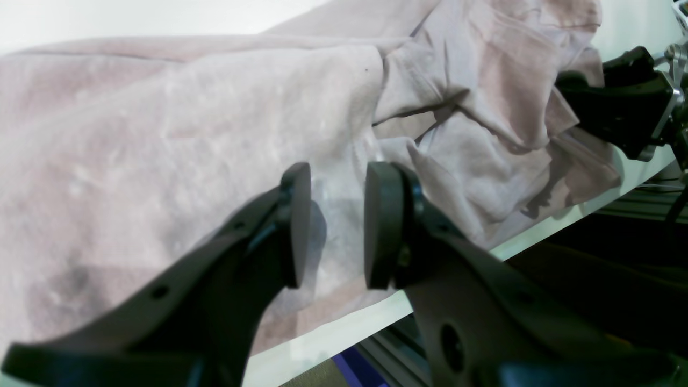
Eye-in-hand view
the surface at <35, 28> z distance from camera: 13.1 centimetres
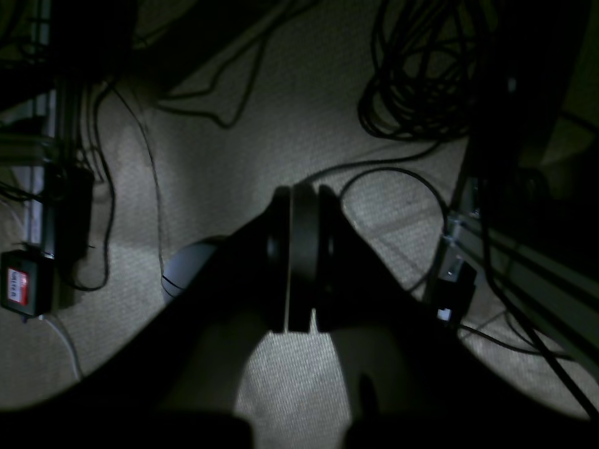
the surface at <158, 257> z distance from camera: 69.2 centimetres
